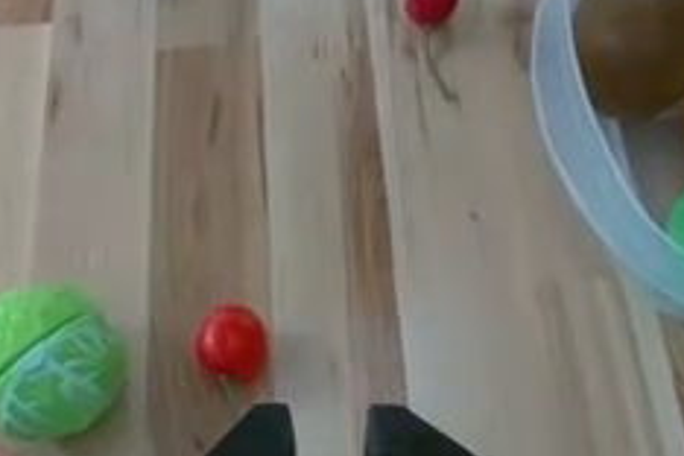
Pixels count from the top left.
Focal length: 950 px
- Pushing the red tomato at pixel (229, 343) over toward the green cabbage at pixel (36, 363): right or left, camera view?
- left
- Is the green cabbage at pixel (36, 363) the wrong answer to 'which is more to the right in this image, the green cabbage at pixel (36, 363) or the red tomato at pixel (229, 343)?'
- yes
